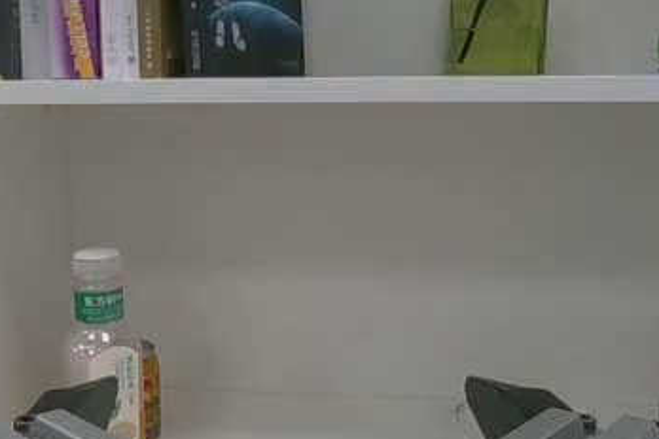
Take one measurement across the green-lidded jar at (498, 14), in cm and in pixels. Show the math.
Physical size: about 8.9 cm
Edge pixels: (451, 14), (548, 14)
Size in pixels = 548 - 451 = 97 px
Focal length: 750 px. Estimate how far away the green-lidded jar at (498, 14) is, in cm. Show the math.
Distance = focal length * physical size / size in pixels = 750 * 8.9 / 97 = 68.8 cm
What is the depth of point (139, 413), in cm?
63.9
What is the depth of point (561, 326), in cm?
78.7
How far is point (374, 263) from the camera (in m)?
0.801
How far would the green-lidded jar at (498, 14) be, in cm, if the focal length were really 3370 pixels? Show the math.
Distance = focal length * physical size / size in pixels = 3370 * 8.9 / 97 = 309.2 cm
